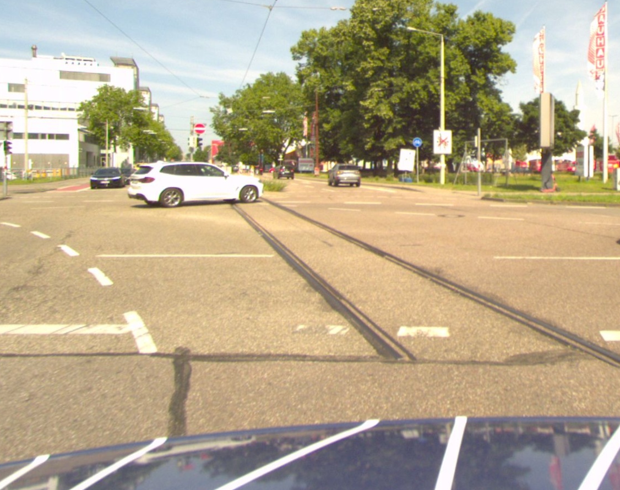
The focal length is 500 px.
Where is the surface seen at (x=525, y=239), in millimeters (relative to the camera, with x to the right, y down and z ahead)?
(4660, -23, 10303)

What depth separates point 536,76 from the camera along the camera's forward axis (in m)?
32.8

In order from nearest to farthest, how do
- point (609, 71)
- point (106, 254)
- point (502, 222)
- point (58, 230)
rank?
point (106, 254) → point (502, 222) → point (58, 230) → point (609, 71)

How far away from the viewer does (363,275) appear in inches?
306

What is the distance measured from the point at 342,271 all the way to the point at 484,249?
3.08 metres

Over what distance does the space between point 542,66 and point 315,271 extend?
32433 millimetres

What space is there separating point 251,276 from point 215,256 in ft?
6.88

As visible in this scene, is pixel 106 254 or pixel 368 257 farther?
pixel 106 254

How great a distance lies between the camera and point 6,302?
25.4 feet

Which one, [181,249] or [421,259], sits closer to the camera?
[421,259]

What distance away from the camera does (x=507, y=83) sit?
1968 inches

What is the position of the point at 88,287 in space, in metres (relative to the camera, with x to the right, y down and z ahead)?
(-2.82, 0.50, 8.30)

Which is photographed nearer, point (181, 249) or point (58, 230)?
point (181, 249)

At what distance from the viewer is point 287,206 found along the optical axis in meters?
20.8

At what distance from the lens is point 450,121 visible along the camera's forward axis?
5135 cm

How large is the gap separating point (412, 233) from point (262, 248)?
135 inches

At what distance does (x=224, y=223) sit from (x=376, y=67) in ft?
128

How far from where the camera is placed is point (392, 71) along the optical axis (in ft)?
170

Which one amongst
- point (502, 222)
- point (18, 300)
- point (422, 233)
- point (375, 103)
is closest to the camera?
point (18, 300)

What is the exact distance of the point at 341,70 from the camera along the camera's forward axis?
72110mm

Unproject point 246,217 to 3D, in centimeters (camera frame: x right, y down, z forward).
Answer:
(-175, -92, 1702)

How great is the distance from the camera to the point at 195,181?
20.3 meters

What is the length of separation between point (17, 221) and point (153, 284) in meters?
11.7
